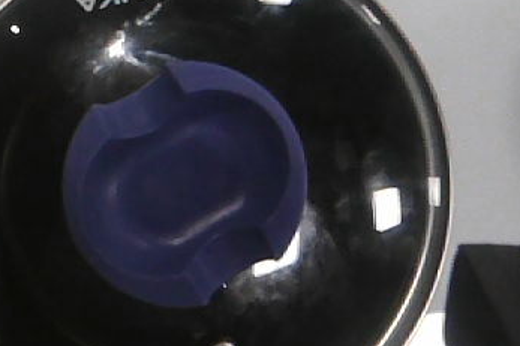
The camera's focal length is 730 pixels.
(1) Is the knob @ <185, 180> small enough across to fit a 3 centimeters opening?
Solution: No
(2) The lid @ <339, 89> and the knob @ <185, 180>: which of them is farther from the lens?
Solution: The lid
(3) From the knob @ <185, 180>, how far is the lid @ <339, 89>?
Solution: 71 millimeters
